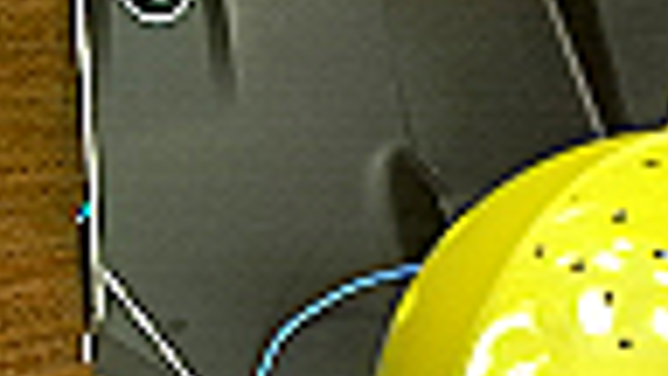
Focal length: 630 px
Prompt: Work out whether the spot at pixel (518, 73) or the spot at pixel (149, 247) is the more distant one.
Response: spot at pixel (518, 73)

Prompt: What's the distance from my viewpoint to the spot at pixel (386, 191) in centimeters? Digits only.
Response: 45.3

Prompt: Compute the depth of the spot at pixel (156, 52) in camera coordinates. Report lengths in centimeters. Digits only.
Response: 42.6

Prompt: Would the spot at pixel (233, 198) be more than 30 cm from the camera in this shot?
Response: Yes.

